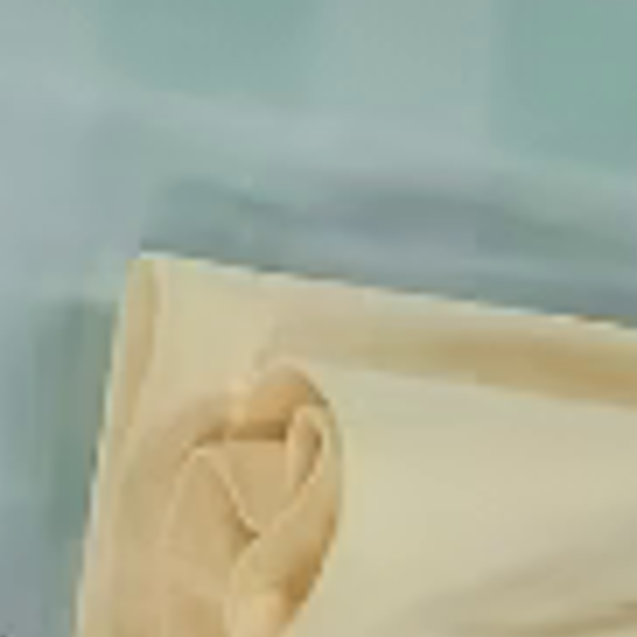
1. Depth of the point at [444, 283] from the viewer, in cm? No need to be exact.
32
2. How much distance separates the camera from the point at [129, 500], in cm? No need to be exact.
29
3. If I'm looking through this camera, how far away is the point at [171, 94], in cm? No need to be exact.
30
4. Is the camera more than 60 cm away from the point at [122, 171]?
no
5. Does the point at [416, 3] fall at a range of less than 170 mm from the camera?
no
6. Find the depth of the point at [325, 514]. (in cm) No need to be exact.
30
